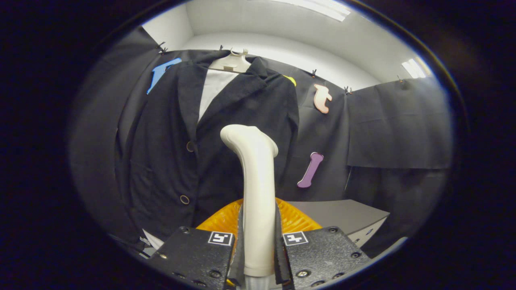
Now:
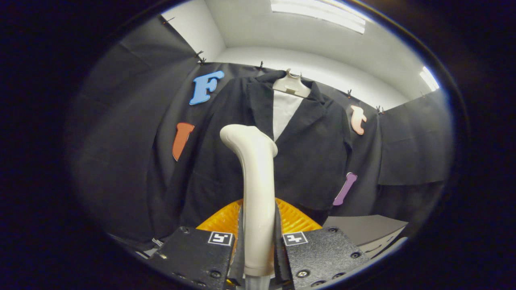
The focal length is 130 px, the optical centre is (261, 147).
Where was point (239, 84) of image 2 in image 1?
[176, 68]
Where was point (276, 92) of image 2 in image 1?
[210, 71]
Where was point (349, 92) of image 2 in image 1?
[314, 72]
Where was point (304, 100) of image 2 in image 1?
[239, 75]
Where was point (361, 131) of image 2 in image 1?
[325, 110]
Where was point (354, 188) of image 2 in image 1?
[321, 169]
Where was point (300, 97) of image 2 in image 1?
[237, 73]
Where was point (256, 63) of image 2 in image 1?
[217, 47]
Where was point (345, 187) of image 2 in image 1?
[311, 168]
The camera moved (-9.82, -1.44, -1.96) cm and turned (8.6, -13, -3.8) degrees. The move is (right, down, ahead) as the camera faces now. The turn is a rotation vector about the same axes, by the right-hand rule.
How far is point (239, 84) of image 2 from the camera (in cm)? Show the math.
Same point in image 1: (176, 68)
Lens distortion: too large to triangulate
Depth by eye ~ 34.7 cm
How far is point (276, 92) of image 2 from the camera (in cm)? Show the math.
Same point in image 1: (210, 71)
Lens distortion: too large to triangulate
Depth by eye ~ 33.7 cm
